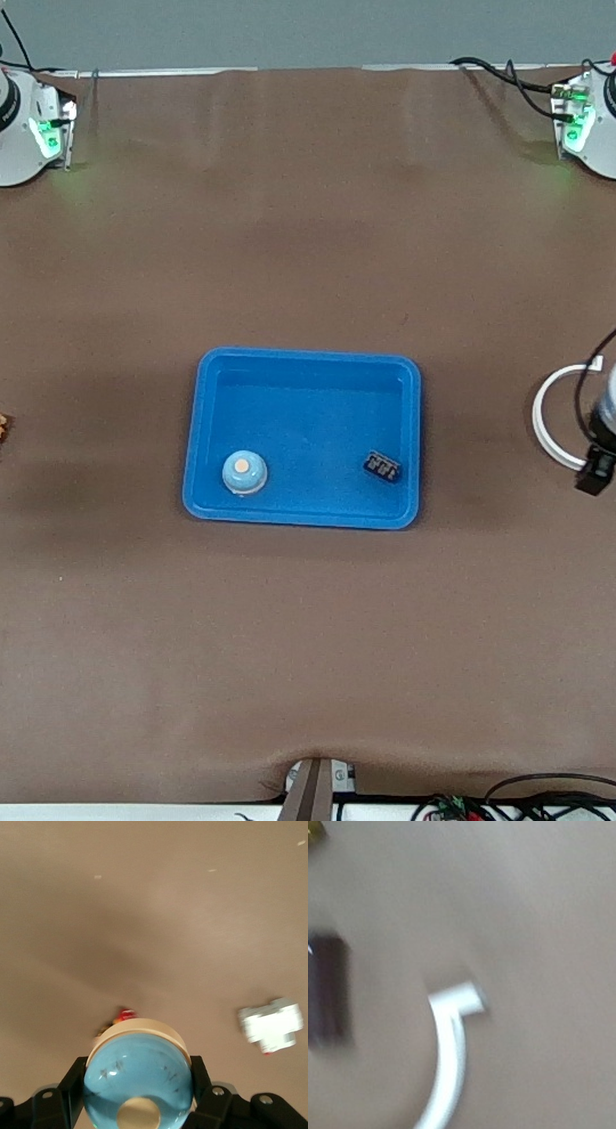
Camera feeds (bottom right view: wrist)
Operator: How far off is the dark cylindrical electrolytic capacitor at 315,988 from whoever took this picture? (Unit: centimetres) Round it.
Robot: Roughly 30 centimetres from the viewpoint.
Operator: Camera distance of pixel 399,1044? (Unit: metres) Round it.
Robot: It's about 0.32 metres away.
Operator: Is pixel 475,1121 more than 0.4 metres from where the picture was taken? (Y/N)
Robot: N
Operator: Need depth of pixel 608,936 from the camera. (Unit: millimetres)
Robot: 293 millimetres or so.
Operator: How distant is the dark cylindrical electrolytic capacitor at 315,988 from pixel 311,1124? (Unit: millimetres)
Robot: That's roughly 88 millimetres.
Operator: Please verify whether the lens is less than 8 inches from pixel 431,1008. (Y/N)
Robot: N
